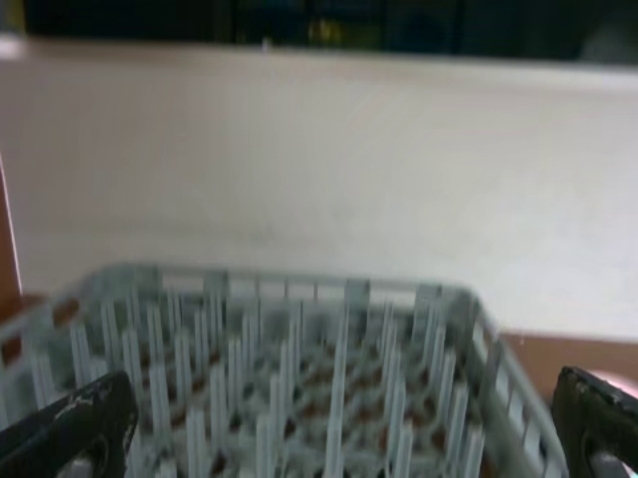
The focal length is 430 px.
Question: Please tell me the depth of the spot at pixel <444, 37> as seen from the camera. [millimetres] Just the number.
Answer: 559

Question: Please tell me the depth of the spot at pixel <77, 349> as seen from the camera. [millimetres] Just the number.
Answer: 456

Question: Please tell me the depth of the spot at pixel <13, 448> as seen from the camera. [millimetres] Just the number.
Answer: 66

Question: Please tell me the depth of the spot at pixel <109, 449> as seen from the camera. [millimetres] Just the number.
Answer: 88

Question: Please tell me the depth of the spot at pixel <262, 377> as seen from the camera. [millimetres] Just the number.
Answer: 496

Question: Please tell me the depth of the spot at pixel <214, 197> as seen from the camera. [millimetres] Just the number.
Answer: 647

